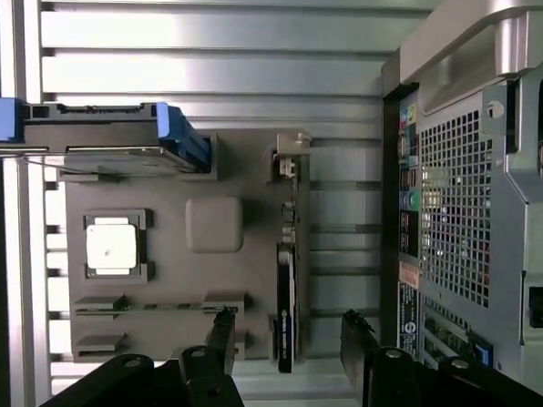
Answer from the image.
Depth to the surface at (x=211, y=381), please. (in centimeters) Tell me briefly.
Seen from the camera, the surface at (x=211, y=381) lies at a depth of 8.6 centimeters.
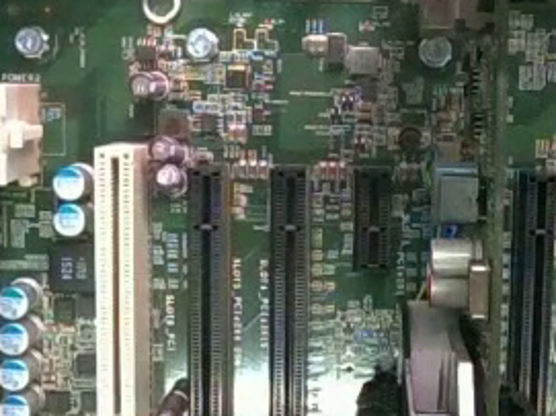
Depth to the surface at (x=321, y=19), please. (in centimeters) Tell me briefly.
Seen from the camera, the surface at (x=321, y=19) lies at a depth of 20.0 centimeters.
